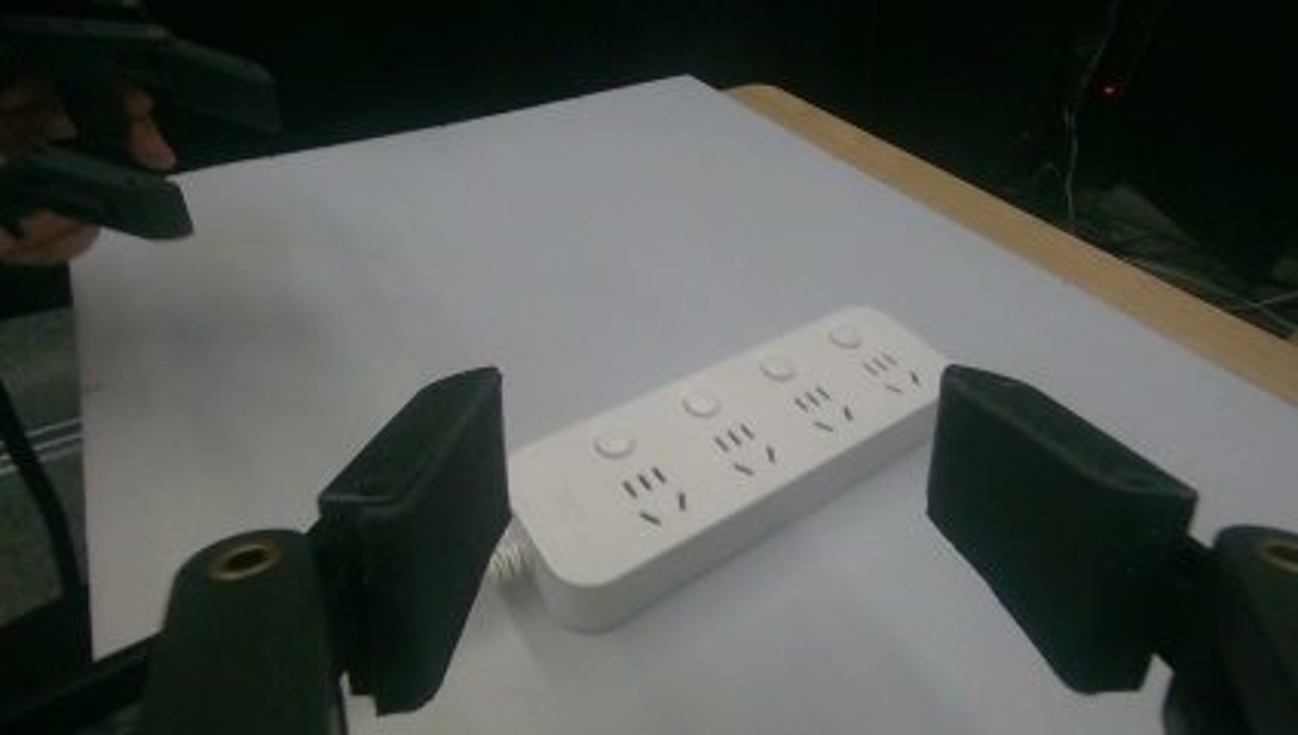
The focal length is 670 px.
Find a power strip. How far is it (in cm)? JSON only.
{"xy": [675, 479], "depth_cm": 24.9}
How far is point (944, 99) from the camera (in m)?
1.70
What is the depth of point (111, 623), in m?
0.23
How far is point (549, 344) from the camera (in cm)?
35.2
